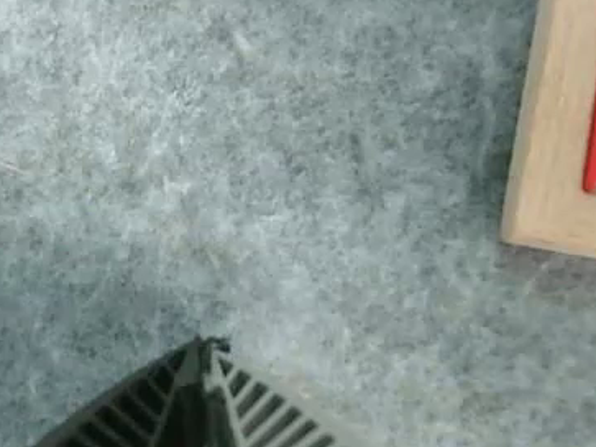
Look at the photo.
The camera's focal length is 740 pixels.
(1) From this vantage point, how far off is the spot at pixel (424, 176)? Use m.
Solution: 0.138 m
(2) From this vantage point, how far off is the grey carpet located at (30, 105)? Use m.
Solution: 0.138 m
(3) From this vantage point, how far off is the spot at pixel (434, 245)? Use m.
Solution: 0.137 m
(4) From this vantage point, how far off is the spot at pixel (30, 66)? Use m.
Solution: 0.139 m
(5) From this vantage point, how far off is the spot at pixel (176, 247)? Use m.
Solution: 0.136 m
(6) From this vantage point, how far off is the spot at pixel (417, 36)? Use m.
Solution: 0.141 m
